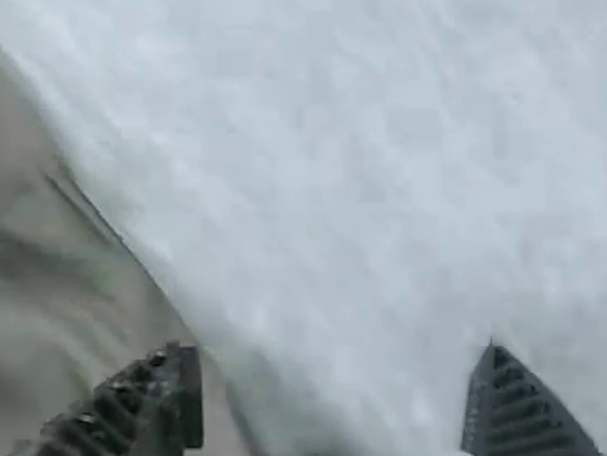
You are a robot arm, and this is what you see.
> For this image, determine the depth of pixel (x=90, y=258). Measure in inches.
8.7 inches
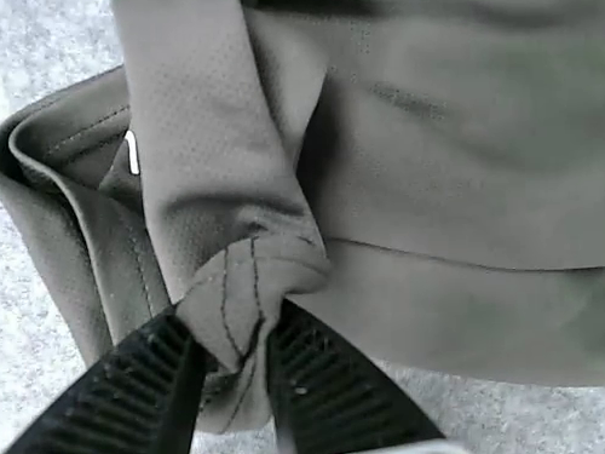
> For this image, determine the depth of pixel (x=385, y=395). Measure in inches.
3.7 inches
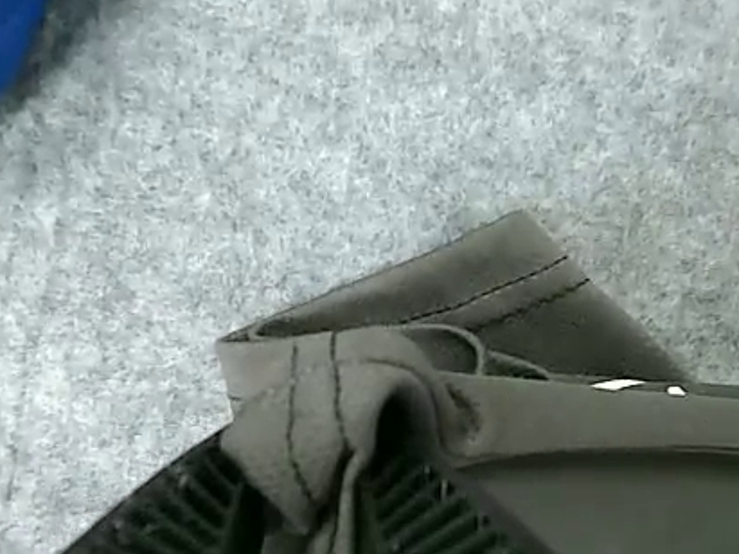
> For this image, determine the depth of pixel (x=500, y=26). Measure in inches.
6.8 inches
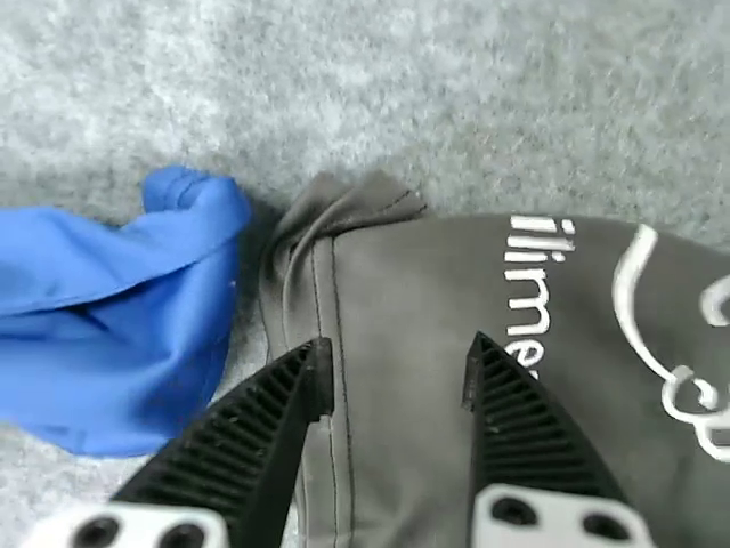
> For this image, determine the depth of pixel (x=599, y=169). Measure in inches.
6.1 inches
